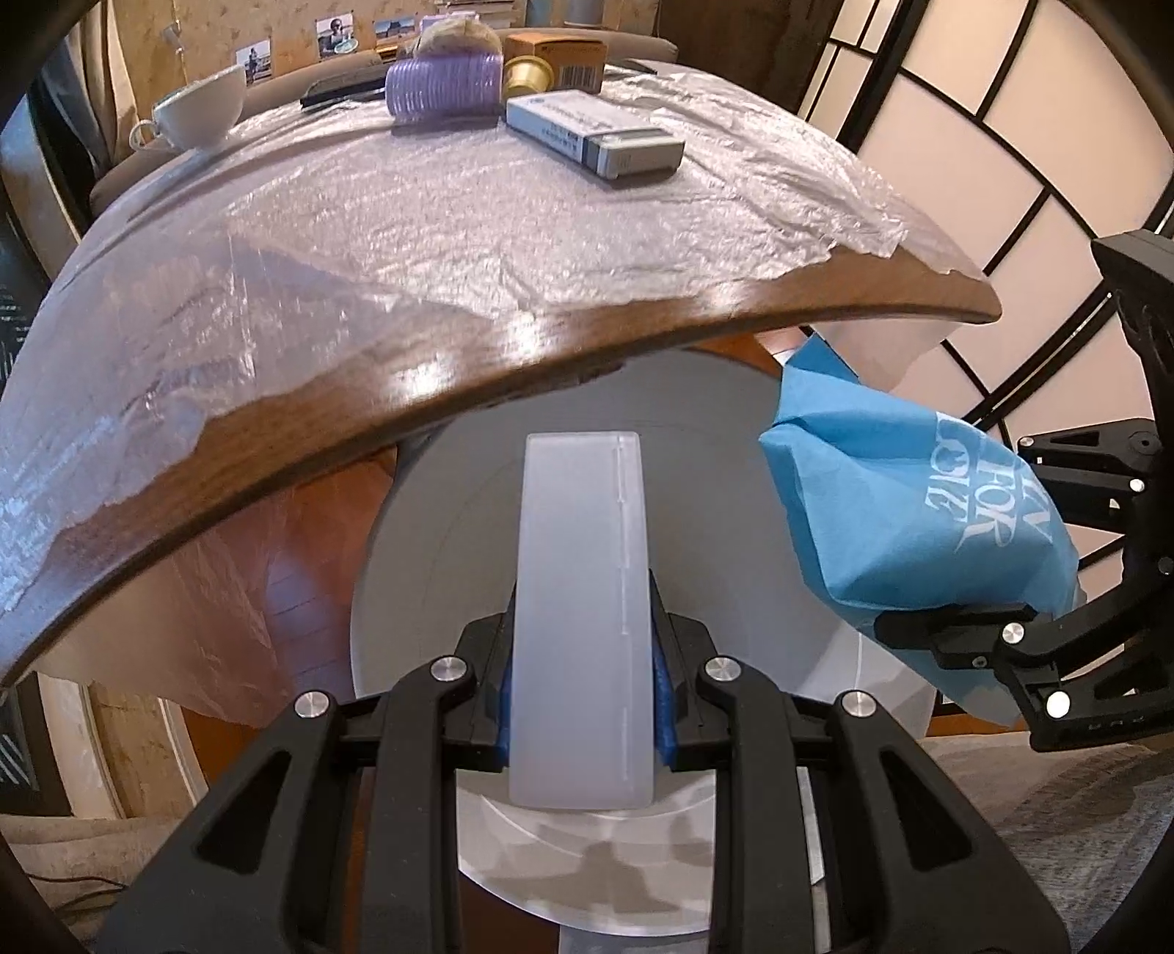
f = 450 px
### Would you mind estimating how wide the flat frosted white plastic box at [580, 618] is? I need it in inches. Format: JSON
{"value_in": 1.0}

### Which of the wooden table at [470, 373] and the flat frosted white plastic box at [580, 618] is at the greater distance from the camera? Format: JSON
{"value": "wooden table"}

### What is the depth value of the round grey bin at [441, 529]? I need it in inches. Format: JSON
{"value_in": 7.0}

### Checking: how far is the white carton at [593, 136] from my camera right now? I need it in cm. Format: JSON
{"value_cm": 16.0}

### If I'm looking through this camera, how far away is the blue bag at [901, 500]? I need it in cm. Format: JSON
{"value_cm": 10.1}

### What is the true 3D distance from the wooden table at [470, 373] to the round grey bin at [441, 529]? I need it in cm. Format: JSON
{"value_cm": 8.4}

